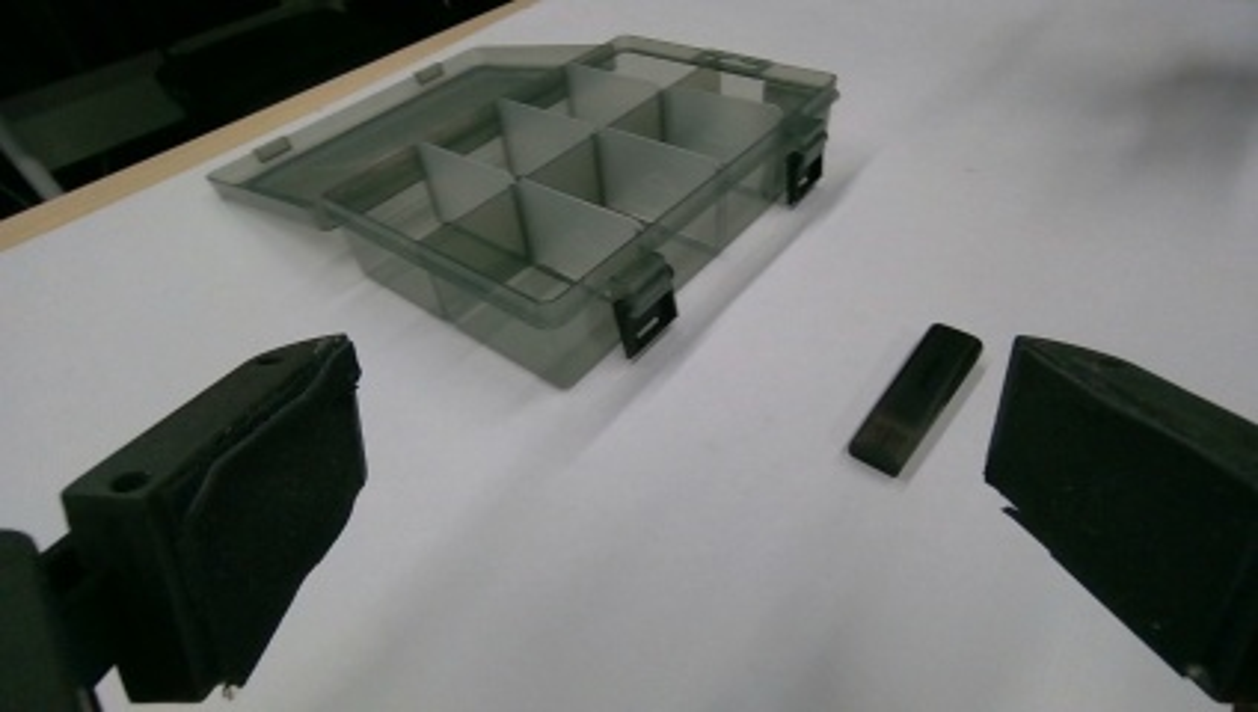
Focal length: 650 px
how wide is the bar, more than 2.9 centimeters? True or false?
False
